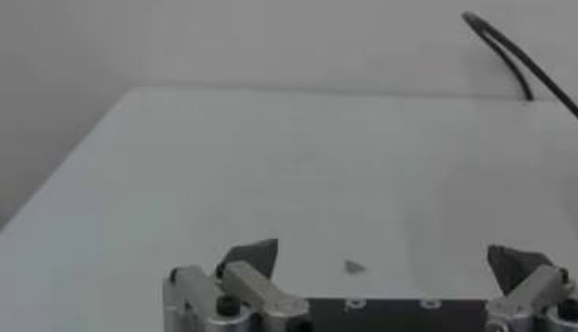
nearer the camera? pixel [409, 33] or pixel [204, 190]
pixel [204, 190]
I'd like to know how much farther pixel [199, 45] is than pixel [379, 258] from where the camera is.
around 8.3 inches
What's the z-distance of pixel [18, 81] from the camera?
around 23.8 inches
What's the depth of pixel [251, 94] in this frame?
around 23.0 inches
Let me know the depth of pixel [38, 59].
around 23.2 inches
Pixel [18, 81] to pixel [409, 33], how far?
around 17.0 inches
Any idea how far pixel [38, 59] is from pixel [379, 258]?
around 17.4 inches
